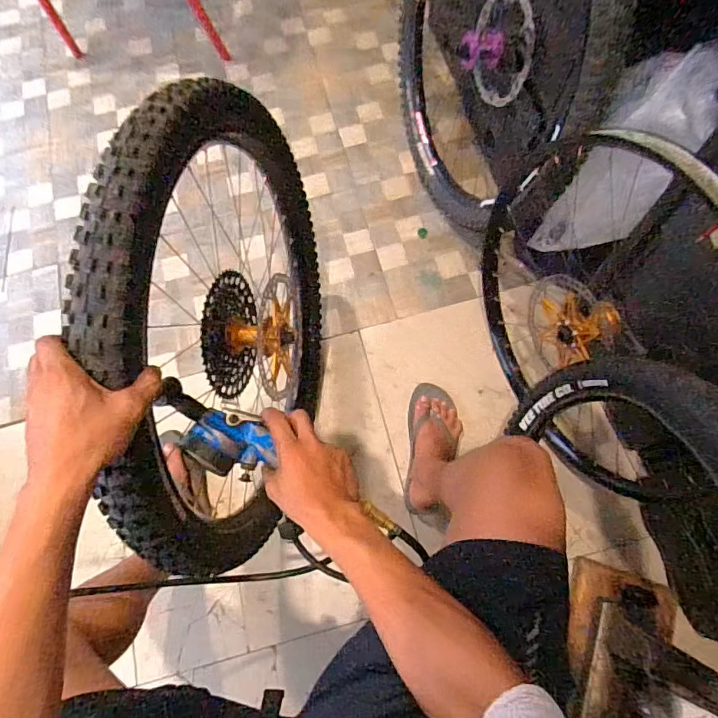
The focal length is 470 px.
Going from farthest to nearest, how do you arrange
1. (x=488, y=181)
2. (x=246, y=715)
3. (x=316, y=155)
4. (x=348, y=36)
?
1. (x=348, y=36)
2. (x=316, y=155)
3. (x=488, y=181)
4. (x=246, y=715)

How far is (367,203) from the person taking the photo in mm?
1230

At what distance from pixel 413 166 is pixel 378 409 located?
650 millimetres

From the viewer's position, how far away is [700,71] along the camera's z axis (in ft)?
2.09

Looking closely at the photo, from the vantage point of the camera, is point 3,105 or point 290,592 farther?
point 3,105

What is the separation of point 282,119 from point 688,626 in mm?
1506

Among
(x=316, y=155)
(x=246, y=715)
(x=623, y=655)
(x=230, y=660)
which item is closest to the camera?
(x=246, y=715)

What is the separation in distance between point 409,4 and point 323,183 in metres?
0.45

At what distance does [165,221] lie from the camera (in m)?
1.23

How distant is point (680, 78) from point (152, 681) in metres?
1.33

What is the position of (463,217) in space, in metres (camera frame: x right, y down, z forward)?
(0.257, -0.349, 1.161)

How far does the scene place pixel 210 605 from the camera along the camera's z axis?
3.086 feet

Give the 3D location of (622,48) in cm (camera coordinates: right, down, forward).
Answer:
(37.4, -44.1, 66.6)

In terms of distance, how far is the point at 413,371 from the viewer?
111.2 centimetres

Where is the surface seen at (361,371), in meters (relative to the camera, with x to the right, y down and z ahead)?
(0.007, 0.030, 1.094)

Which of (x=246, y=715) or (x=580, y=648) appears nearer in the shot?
(x=246, y=715)

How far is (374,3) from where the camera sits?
4.767 ft

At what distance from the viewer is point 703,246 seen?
0.55 metres

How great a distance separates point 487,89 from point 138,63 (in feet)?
3.65

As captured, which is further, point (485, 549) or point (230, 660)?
point (230, 660)

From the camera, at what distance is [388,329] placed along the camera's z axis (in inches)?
44.33

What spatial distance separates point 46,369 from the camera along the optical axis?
0.41 metres

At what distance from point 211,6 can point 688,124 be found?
1490mm
